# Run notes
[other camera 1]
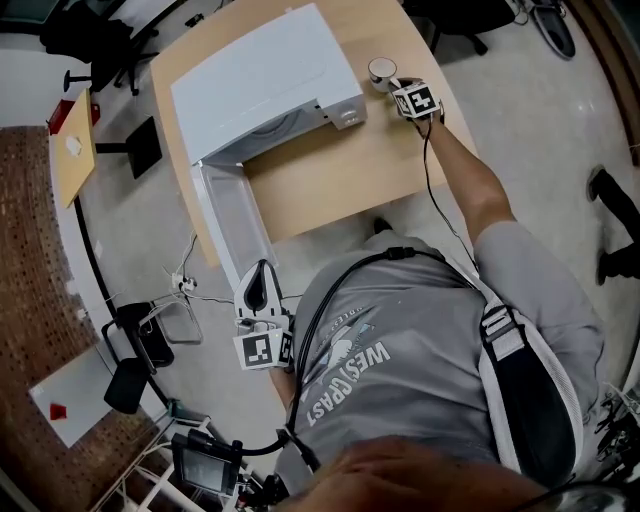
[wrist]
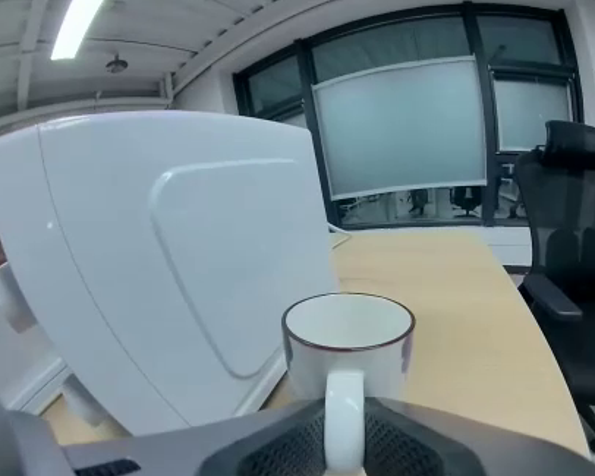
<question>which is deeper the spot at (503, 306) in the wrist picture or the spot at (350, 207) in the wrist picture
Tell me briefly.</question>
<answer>Probably the spot at (350, 207) in the wrist picture.</answer>
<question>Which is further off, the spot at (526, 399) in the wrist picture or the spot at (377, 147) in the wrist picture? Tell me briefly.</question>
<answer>The more distant is the spot at (377, 147) in the wrist picture.</answer>
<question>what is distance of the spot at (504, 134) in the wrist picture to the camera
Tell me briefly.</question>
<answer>Somewhere near 1.53m.</answer>
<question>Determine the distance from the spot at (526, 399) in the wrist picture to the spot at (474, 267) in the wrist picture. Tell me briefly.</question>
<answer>It comes to 0.30m.</answer>
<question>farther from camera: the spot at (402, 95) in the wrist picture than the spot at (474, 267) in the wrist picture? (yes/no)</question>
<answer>Yes.</answer>
